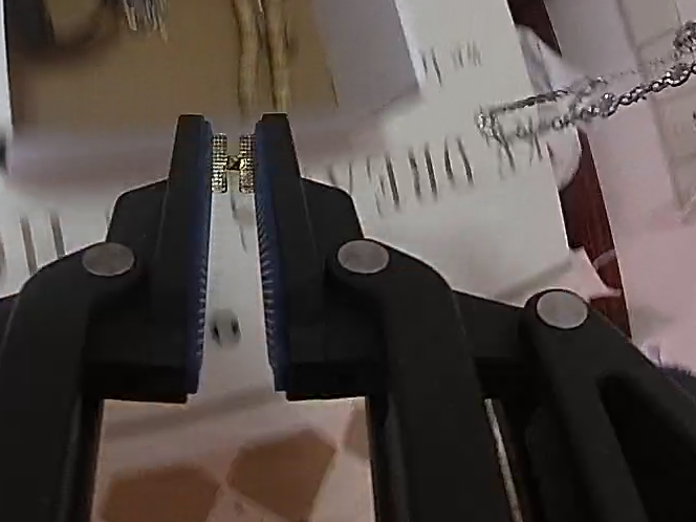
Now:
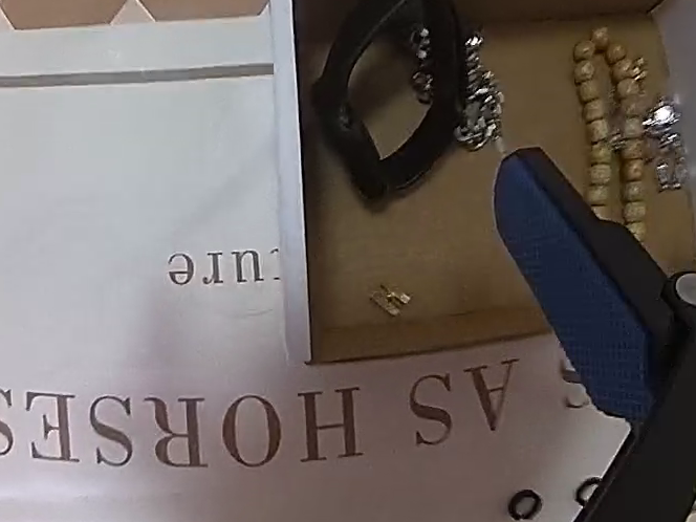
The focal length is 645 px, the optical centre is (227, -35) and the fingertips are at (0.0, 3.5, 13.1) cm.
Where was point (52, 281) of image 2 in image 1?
out of view
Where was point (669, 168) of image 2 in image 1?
[307, 58]
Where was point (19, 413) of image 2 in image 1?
out of view
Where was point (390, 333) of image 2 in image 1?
[77, 154]
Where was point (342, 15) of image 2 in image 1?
out of view
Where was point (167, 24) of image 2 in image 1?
out of view
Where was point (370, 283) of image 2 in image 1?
[61, 126]
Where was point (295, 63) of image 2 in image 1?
out of view
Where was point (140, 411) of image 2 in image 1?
out of view
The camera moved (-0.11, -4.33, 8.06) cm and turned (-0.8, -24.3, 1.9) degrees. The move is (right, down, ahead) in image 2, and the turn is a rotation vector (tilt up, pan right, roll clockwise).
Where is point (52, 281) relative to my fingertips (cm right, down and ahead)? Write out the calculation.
Match in image 1: out of view, so can't triangulate
Depth ≈ 21.2 cm
Right of the camera ≈ -6.5 cm
Down from the camera ≈ 11.7 cm
From the fingertips = (right, down, depth) - fingertips = (-6.5, 11.7, 21.2) - (0.0, 3.5, 13.1) = (-6.5, 8.2, 8.1) cm
Between the fingers? no
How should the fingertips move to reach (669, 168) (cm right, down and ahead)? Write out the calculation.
Match in image 1: (307, 58)
Lens distortion: too large to triangulate
Depth ≈ 21.2 cm
Right of the camera ≈ 18.4 cm
Down from the camera ≈ 8.4 cm
From the fingertips = (right, down, depth) - fingertips = (18.4, 8.4, 21.2) - (0.0, 3.5, 13.1) = (18.4, 4.9, 8.1) cm
Between the fingers? no
